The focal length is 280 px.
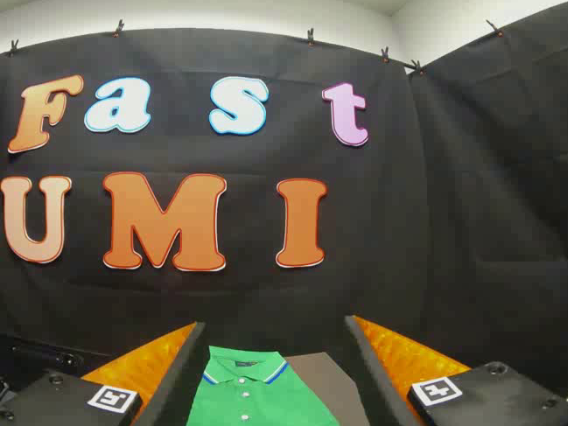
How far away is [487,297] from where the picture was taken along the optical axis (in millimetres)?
755

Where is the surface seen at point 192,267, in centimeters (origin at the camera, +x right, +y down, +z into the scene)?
(-25.0, 17.4, 74.1)

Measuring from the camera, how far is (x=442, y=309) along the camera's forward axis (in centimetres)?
92.3

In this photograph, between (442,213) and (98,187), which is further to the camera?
(442,213)

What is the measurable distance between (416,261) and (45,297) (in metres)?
1.307

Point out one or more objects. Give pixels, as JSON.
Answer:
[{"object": "tabletop", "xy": [331, 390]}, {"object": "folded green polo shirt", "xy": [256, 425]}]

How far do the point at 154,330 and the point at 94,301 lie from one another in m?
0.202

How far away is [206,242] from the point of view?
2.478ft

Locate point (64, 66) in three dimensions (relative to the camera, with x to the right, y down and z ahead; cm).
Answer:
(-75.6, -57.2, 60.5)

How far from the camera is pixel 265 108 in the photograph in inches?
32.93

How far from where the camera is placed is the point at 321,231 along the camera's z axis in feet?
2.861

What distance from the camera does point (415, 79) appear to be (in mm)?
1078

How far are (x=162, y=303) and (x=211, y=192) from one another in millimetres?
393

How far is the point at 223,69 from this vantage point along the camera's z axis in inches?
31.36

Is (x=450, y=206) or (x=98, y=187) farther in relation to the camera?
(x=450, y=206)

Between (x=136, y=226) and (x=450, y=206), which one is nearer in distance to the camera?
(x=136, y=226)

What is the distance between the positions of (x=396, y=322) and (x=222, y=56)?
4.197 ft

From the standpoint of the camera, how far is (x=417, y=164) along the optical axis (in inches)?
40.61
